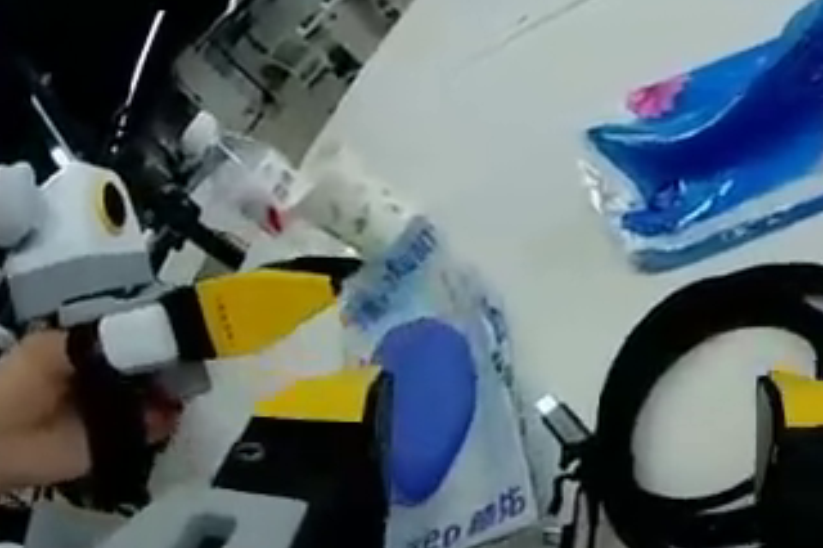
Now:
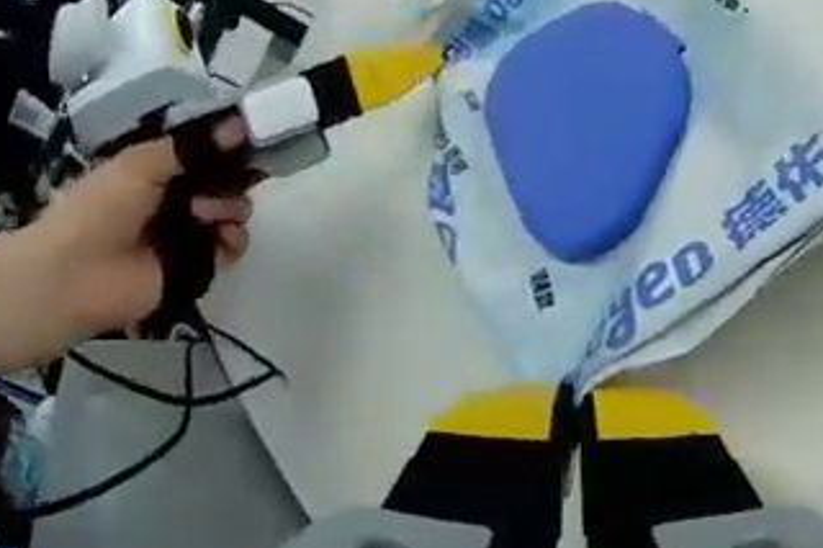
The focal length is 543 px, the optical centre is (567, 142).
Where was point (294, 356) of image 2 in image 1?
hidden
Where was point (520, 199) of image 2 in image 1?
hidden
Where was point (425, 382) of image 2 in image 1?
out of view
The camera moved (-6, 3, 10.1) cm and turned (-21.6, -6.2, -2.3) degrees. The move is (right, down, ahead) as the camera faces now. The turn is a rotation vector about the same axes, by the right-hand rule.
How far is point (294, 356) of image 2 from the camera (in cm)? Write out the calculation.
In image 1: hidden, so can't triangulate
Depth by eye ≈ 28.1 cm
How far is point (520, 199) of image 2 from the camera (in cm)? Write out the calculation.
In image 1: hidden, so can't triangulate
Depth by eye ≈ 17.0 cm
